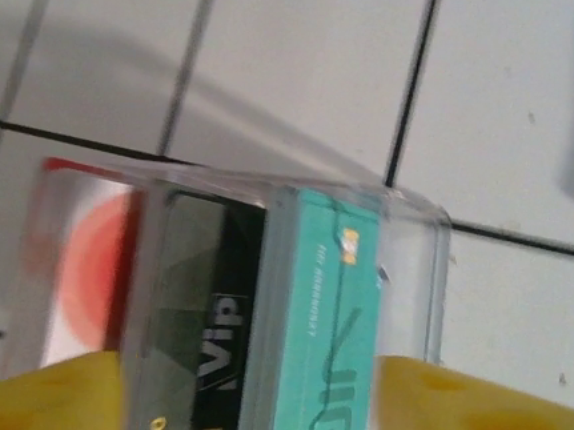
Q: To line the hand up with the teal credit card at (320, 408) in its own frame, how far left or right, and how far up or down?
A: right: 22 millimeters; down: 53 millimeters
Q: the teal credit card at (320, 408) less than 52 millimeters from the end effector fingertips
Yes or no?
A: no
